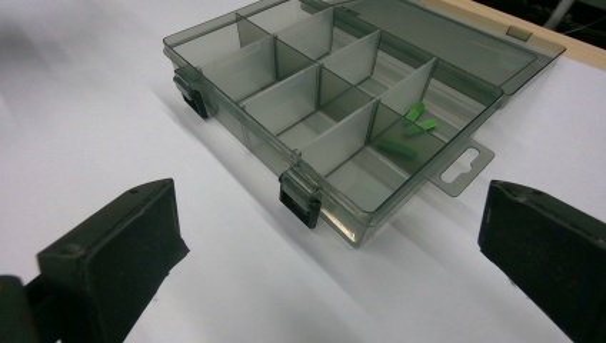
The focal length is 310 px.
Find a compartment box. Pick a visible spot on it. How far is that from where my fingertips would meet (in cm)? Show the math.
Where the fingertips would meet: pixel (327, 189), depth ≈ 11.2 cm
Compartment box: pixel (375, 110), depth ≈ 18.6 cm
Ahead = object depth − fingertip depth = 18.6 − 11.2 = 7.4 cm
Right of the fingertips ≈ 3.5 cm
Down from the fingertips ≈ -4.3 cm
Distance = √(ahead² + right² + down²) = √(7.4² + 3.5² + (-4.3)²) = 9.2 cm
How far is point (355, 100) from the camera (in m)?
0.20
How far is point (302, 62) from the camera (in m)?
0.22
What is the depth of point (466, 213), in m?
0.18
